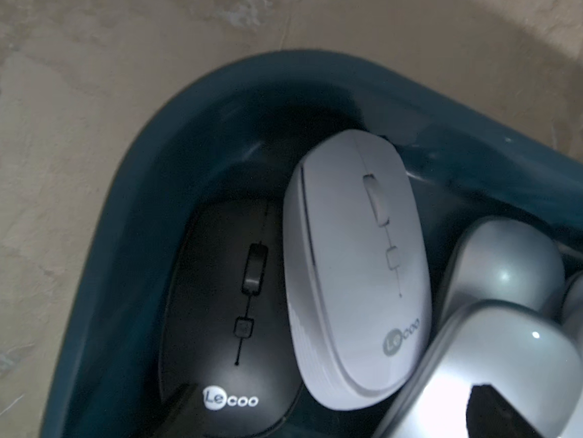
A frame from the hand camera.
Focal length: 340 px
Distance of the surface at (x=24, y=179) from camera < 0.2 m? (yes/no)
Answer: Yes
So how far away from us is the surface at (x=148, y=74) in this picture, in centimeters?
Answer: 13.4 cm
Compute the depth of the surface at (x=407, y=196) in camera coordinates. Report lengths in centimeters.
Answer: 11.9 cm
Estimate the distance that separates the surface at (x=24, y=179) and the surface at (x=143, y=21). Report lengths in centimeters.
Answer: 7.1 cm
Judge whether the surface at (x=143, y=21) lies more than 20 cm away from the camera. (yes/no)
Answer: No
